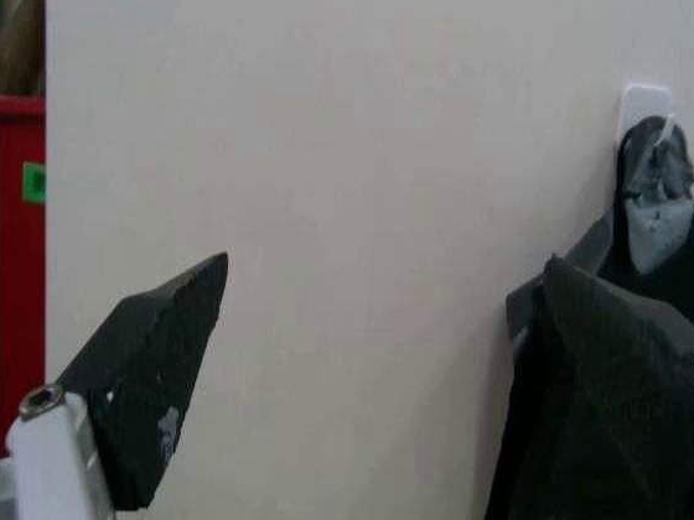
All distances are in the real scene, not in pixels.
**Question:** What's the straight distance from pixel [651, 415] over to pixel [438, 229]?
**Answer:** about 34.8 cm

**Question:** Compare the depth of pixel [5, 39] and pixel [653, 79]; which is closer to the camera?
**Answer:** pixel [653, 79]

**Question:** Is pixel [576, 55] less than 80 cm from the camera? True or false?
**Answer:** true

